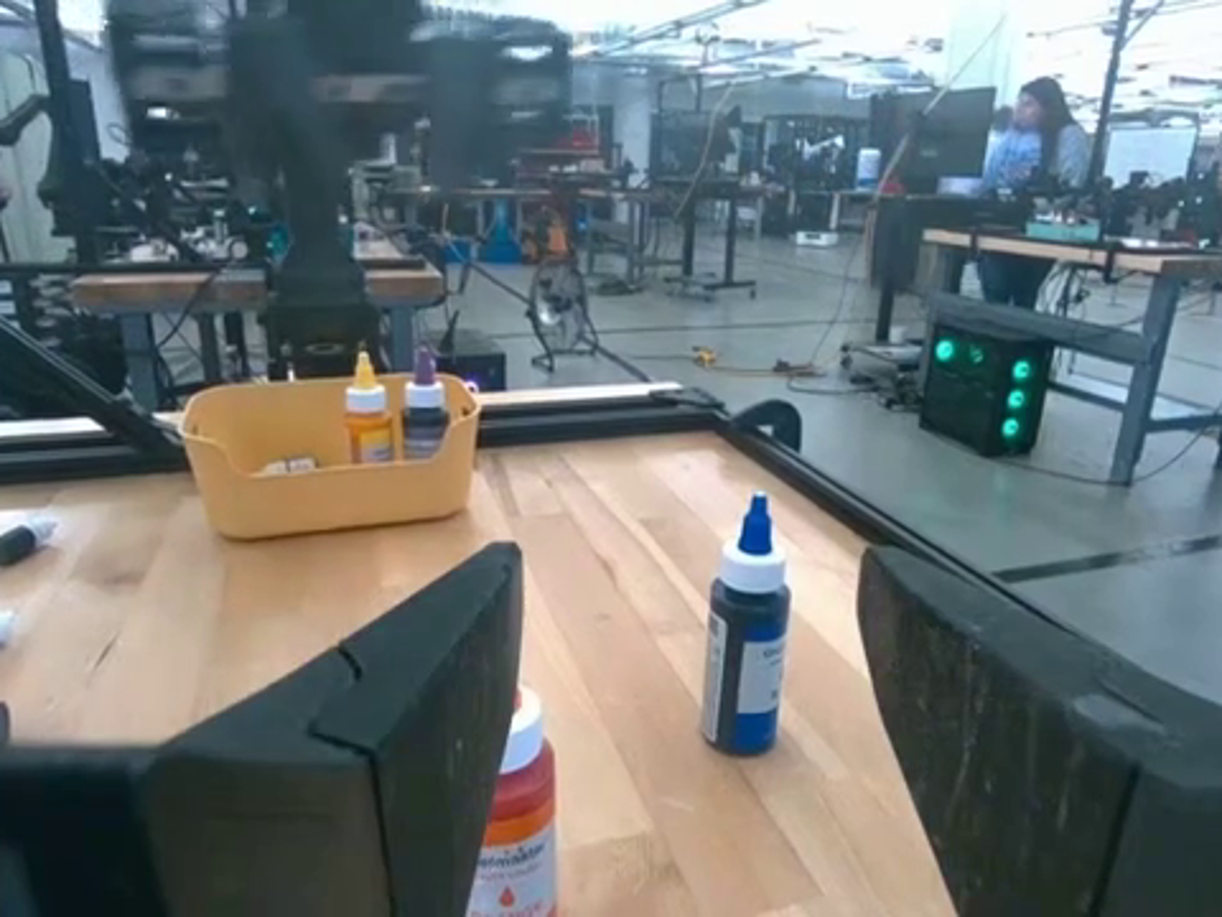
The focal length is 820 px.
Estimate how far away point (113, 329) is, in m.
2.034
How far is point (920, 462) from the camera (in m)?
3.383
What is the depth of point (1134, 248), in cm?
270.6
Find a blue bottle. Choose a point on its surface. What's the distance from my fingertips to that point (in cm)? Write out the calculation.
Where the fingertips would meet: pixel (693, 593), depth ≈ 10.9 cm
Blue bottle: pixel (747, 648), depth ≈ 35.7 cm
Forward = object depth - fingertip depth = 35.7 - 10.9 = 24.8 cm
Right of the fingertips ≈ 4.8 cm
Down from the fingertips ≈ 6.6 cm
Distance = √(forward² + right² + down²) = √(24.8² + 4.8² + 6.6²) = 26.1 cm
